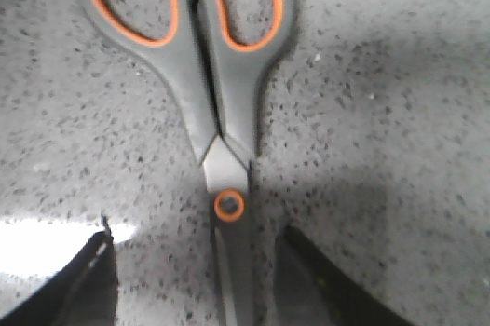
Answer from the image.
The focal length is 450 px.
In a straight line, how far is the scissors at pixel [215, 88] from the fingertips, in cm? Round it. roughly 7 cm
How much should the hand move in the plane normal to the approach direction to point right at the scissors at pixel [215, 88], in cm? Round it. right by 1 cm and up by 3 cm
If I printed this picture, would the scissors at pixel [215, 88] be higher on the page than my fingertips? yes
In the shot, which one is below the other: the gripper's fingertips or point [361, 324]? point [361, 324]
